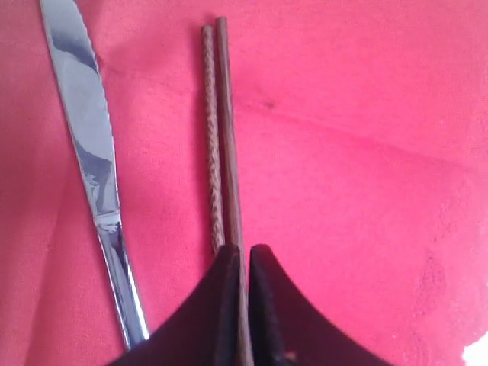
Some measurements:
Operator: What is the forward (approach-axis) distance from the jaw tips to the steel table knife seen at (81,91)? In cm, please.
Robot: 5.5 cm.
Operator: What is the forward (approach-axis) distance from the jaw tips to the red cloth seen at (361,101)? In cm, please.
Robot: 6.1 cm.
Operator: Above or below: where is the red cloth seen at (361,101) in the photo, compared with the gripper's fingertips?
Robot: Above.
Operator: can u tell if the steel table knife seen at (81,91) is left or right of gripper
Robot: Left.
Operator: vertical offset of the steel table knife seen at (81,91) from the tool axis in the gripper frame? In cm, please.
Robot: Up by 4.7 cm.
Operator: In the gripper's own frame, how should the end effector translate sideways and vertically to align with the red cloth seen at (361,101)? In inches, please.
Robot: Right by 2.1 in, up by 1.7 in.
